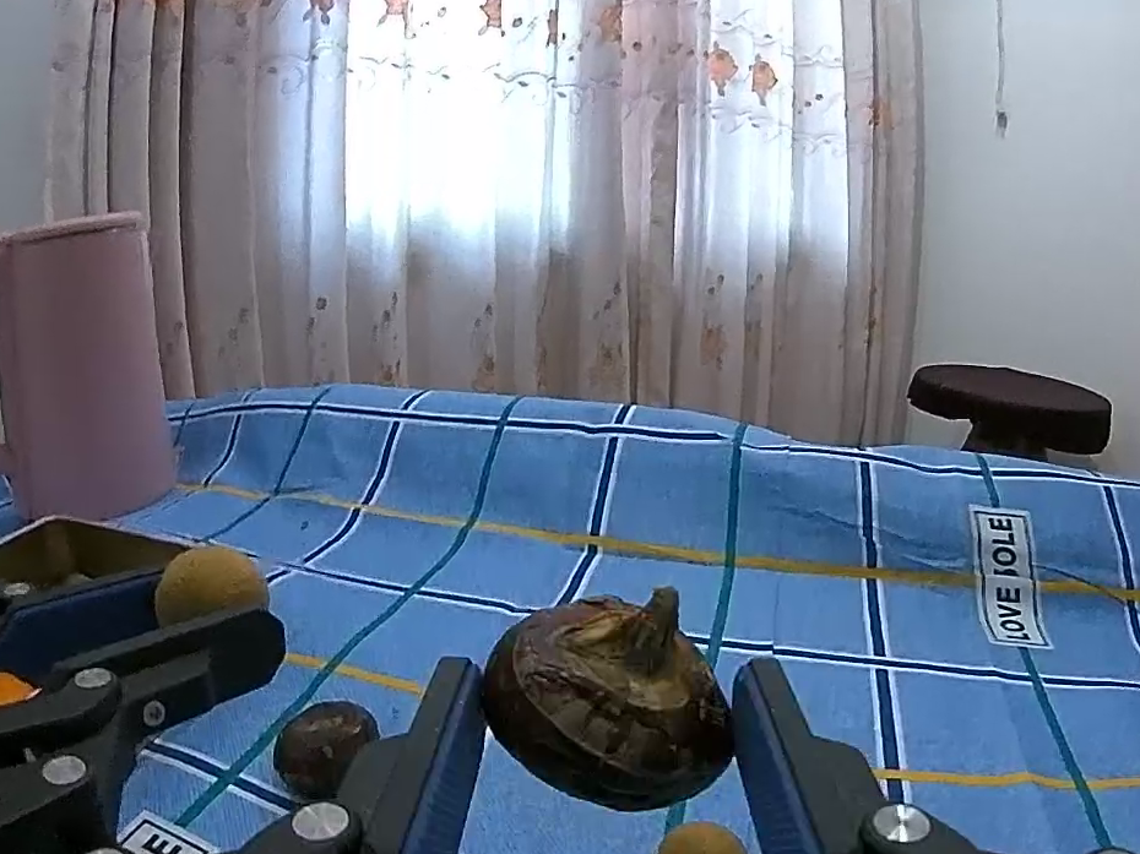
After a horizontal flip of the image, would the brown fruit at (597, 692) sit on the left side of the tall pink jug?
yes

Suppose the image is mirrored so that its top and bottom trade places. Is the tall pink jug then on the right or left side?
left

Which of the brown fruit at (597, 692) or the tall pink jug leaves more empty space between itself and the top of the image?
the brown fruit

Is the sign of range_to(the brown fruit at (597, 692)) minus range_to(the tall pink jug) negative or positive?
negative

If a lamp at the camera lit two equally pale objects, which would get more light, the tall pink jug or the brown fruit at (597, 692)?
the brown fruit

